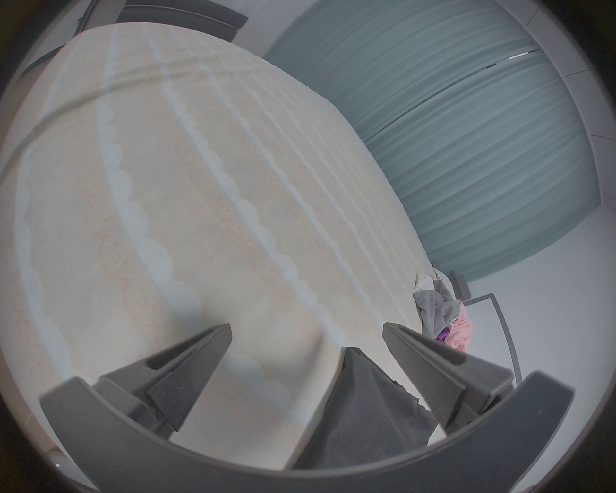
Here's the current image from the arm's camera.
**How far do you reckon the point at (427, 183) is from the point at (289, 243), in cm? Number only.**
152.6

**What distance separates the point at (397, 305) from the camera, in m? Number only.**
0.280

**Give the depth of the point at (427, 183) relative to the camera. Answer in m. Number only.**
1.155

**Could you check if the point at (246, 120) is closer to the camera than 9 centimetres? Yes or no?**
No.

